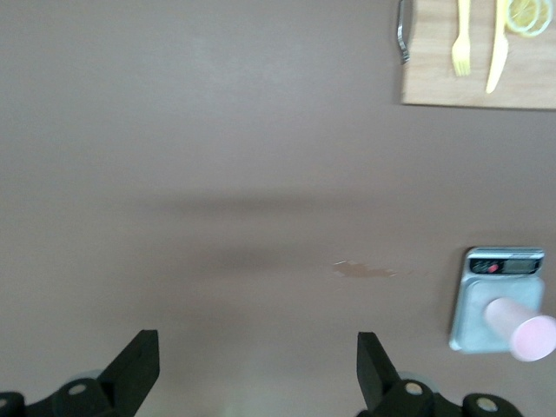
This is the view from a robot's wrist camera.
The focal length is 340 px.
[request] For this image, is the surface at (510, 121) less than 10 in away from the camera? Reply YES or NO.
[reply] NO
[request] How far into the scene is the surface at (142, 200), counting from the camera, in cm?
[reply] 52.7 cm
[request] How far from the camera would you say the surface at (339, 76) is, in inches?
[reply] 20.1 in
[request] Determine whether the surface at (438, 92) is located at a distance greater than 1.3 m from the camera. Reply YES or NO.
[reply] NO
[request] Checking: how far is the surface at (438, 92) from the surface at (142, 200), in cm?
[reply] 49.3 cm
